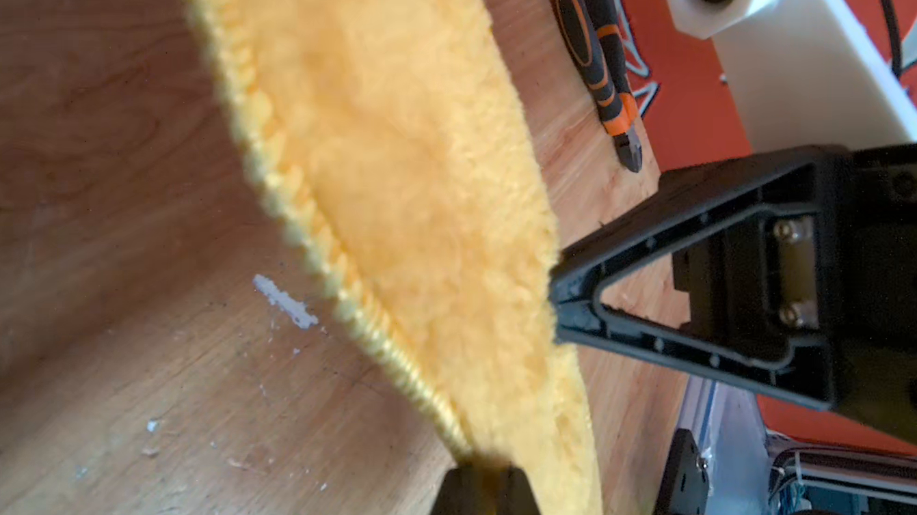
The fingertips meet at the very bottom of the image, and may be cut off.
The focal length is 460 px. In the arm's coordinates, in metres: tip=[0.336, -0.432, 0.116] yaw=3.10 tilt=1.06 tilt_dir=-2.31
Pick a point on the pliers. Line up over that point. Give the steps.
Pliers: pixel (594, 61)
Where the gripper would land: (275, 443)
Gap right in the image ≈ 0.202 m
Gap up in the image ≈ 0.227 m
Image right, in the arm's axes = (cos(yaw), sin(yaw)) = (cos(3.10), sin(3.10)) = (-0.999, 0.042)
Image up, in the arm's axes = (-sin(yaw), cos(yaw)) = (-0.042, -0.999)
Move = gap right × image right + gap up × image up = 0.202 × (-0.999, 0.042) + 0.227 × (-0.042, -0.999) = (-0.211, -0.218) m
New position = tip + move = (0.336, -0.432) + (-0.211, -0.218) = (0.125, -0.650) m
Distance to move = √((-0.211)² + (-0.218)²) = 0.303 m
Lined up before moving (within 0.02 m)? 0.303 ≥ 0.02, so no
